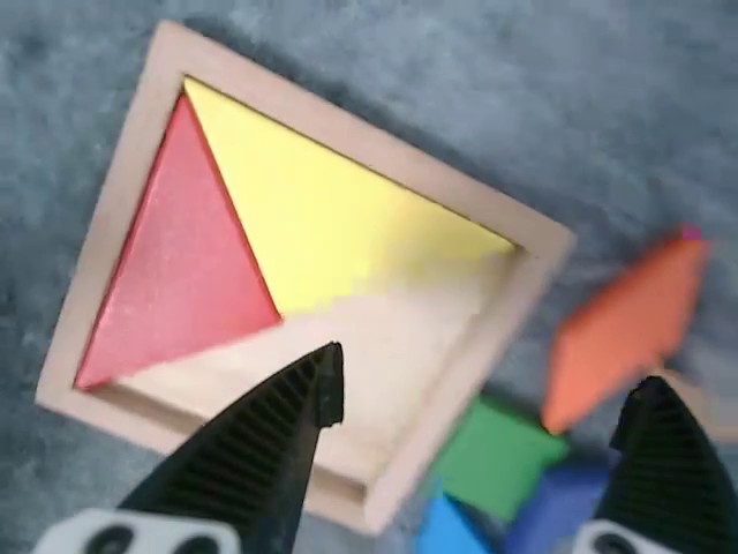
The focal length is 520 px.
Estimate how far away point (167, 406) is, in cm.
17.2
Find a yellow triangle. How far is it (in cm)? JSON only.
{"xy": [336, 231], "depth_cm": 14.6}
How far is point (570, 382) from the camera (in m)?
0.16
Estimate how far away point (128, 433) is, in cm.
17.1
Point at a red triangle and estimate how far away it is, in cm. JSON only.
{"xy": [174, 278], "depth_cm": 15.2}
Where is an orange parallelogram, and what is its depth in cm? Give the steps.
Location: (623, 324)
Opposite edges: (545, 396), (703, 269)
Span in the image = sqrt((703 - 545)**2 + (396 - 269)**2) = 203 px
Real span ~ 6.1 cm
Depth = focal length * real span / span in the image = 520 * 6.1 / 203 = 15.6 cm
